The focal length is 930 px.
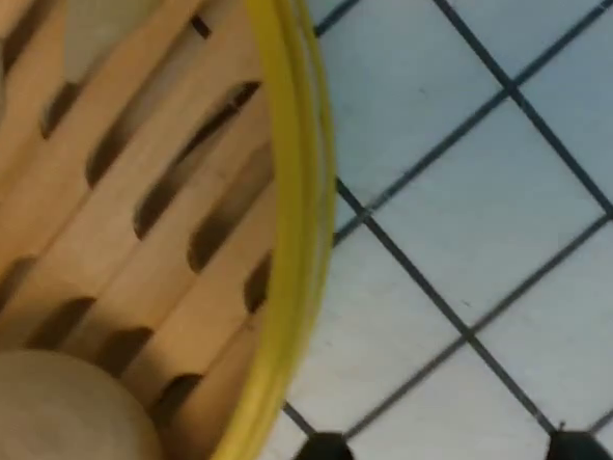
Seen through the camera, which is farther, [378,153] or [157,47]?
[378,153]

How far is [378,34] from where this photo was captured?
0.712ft

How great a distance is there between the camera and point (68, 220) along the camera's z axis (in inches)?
8.26

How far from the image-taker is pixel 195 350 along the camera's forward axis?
0.682ft

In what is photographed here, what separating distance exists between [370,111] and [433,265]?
0.129 ft

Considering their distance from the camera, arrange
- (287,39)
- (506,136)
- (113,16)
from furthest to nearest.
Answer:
(506,136), (113,16), (287,39)

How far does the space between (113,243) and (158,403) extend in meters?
0.037

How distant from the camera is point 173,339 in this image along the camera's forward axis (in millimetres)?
209

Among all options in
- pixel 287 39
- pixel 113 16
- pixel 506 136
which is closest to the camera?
pixel 287 39

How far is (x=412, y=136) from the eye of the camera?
0.722 ft

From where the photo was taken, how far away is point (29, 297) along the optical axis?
0.214 metres

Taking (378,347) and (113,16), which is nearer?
(113,16)

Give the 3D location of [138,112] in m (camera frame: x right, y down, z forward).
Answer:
(-0.035, -0.025, 0.206)

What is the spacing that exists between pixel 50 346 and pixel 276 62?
0.089m

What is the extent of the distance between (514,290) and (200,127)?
8.3 cm

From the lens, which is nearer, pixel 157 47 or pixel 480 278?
pixel 157 47

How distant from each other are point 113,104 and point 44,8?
2.5 cm

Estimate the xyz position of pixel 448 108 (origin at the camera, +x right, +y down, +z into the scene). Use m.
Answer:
(0.033, -0.029, 0.218)

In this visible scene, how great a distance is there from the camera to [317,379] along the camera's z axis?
0.230 m

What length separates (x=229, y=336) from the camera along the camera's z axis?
207 millimetres

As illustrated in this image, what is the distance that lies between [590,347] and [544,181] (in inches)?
1.69

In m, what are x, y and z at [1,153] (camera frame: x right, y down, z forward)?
(-0.064, -0.016, 0.210)

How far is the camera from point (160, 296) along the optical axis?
21.0 centimetres
